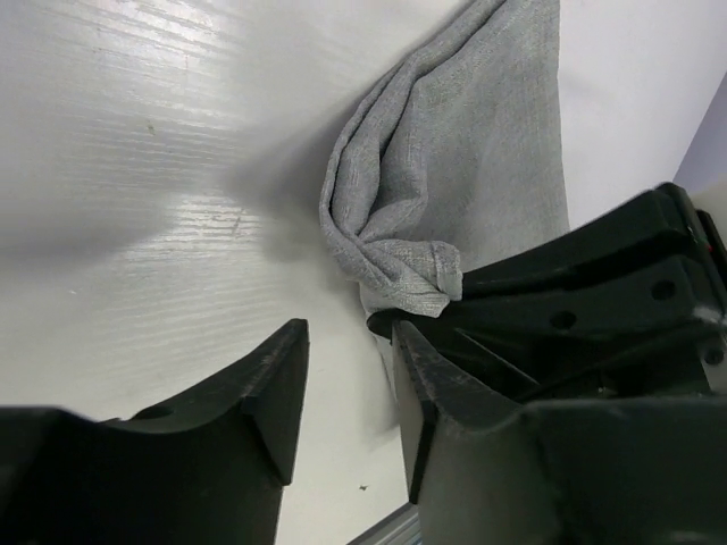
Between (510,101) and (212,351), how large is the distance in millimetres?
212

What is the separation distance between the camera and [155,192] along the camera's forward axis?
15.2 cm

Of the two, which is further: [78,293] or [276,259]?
[276,259]

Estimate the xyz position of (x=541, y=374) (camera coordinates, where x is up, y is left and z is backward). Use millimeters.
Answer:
(-41, -76, -192)

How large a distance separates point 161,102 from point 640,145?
491mm

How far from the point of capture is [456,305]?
0.595 ft

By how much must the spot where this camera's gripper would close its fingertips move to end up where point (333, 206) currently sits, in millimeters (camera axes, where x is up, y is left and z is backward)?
(46, 8, -36)

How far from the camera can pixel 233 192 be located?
0.565 feet

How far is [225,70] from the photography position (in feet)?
0.49

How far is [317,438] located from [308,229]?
151 mm

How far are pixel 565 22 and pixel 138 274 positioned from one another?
284 millimetres

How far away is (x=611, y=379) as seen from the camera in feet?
0.57

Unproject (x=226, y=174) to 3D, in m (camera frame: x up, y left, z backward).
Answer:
(0.039, 0.053, -0.167)

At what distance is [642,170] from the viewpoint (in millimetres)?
511

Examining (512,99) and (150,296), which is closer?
(150,296)

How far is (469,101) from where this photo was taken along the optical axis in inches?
9.36

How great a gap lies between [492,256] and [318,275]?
0.15m

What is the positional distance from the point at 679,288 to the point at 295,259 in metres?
0.15

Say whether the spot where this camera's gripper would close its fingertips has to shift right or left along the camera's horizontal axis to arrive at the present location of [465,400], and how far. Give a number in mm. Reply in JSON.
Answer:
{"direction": "right", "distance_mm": 24}

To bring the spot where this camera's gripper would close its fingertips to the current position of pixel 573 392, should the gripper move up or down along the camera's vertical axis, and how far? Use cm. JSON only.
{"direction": "down", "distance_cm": 3.0}

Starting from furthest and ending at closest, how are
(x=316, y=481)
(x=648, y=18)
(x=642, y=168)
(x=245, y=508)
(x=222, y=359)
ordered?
(x=642, y=168)
(x=648, y=18)
(x=316, y=481)
(x=222, y=359)
(x=245, y=508)

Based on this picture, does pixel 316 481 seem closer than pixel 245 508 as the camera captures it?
No

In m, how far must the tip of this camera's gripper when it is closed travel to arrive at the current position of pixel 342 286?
0.09

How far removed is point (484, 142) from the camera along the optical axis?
263 millimetres

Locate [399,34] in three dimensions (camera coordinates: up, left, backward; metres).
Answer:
(0.107, -0.014, -0.193)

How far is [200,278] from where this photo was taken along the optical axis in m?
0.18

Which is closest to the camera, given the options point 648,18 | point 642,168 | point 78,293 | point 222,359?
point 78,293
